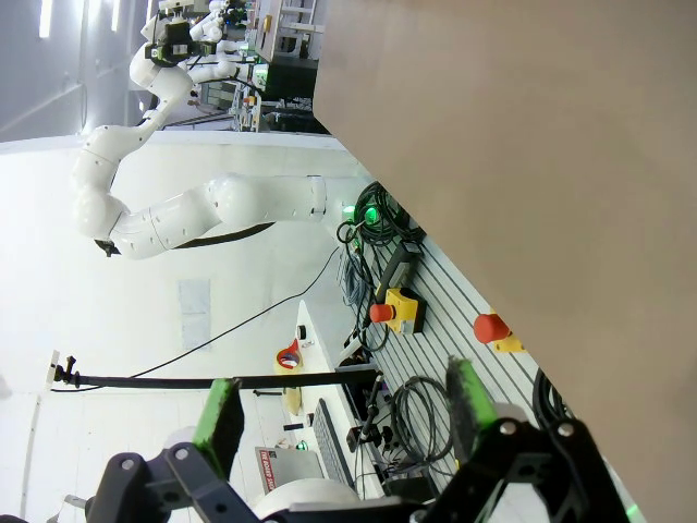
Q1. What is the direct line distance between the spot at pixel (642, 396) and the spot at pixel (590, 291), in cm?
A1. 11.1 centimetres

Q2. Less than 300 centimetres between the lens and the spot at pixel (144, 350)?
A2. yes

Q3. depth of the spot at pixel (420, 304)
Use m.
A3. 0.788 metres

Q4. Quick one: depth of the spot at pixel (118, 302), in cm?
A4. 129.3 centimetres

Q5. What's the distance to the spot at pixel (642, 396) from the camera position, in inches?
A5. 9.7 inches

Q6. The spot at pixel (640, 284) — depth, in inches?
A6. 10.1 inches

